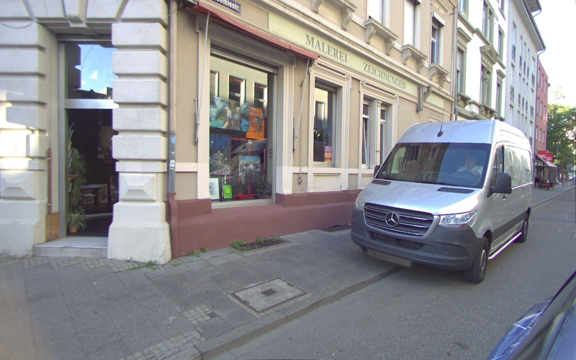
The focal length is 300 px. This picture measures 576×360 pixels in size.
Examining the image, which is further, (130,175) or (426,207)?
(130,175)

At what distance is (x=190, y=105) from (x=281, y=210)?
9.01ft

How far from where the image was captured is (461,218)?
168 inches

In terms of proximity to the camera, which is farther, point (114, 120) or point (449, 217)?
point (114, 120)

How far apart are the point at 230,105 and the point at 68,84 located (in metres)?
2.83

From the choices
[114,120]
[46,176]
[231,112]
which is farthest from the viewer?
[231,112]

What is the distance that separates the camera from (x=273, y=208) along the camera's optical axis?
628 centimetres

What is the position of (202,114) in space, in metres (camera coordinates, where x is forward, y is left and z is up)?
(5.13, 1.42, 1.03)

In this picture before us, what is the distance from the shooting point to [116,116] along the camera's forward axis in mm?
4524

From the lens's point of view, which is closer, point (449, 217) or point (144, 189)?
point (449, 217)

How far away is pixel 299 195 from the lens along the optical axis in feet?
22.4

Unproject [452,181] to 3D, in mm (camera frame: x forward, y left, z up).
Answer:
(4585, -2595, -79)

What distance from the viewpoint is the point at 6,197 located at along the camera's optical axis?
15.3 feet

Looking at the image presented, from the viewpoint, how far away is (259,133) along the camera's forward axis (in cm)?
685

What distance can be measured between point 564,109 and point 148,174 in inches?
2553

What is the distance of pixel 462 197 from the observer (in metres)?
4.14

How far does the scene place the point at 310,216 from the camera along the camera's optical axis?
6.96 m

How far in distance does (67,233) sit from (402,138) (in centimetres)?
637

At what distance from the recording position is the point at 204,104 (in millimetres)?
5219

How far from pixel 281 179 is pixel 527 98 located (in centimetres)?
2955

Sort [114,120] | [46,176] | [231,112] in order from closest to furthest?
1. [114,120]
2. [46,176]
3. [231,112]

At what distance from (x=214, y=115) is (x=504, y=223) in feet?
18.2

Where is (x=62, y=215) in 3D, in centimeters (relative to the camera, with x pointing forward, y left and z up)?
(502, 373, -64)
